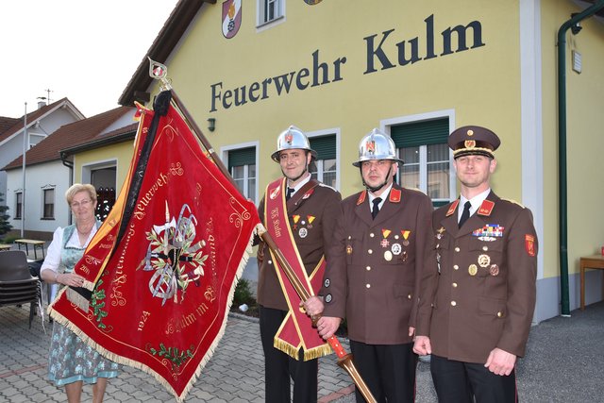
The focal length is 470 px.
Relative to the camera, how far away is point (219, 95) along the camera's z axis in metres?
11.4

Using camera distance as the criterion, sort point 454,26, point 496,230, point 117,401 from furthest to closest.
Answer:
point 454,26 → point 117,401 → point 496,230

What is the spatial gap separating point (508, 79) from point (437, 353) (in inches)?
209

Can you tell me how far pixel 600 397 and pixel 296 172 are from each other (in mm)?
3294

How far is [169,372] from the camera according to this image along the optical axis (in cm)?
310

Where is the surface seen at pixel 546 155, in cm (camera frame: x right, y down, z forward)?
(353, -67, 677)

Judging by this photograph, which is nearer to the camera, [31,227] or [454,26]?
[454,26]

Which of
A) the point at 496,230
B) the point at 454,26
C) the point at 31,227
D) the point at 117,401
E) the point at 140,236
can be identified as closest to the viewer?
the point at 496,230

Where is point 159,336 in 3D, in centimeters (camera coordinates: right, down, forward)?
(-94, 89, 309)

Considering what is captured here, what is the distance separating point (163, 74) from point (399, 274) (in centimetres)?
186

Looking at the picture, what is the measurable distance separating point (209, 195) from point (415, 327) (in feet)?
4.93

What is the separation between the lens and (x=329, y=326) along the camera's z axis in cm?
281

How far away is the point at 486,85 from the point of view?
22.4ft

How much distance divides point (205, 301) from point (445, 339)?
1487 millimetres

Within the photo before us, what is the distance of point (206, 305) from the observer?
301 centimetres

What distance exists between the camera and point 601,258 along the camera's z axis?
7145 mm

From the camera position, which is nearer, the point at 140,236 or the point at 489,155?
the point at 489,155

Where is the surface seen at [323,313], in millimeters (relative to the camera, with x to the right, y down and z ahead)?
(129, 681, 2848)

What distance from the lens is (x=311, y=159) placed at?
133 inches

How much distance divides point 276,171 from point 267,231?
693cm

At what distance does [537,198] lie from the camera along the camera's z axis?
6.47 metres

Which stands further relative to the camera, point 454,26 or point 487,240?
point 454,26

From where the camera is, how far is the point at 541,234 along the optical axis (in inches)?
258
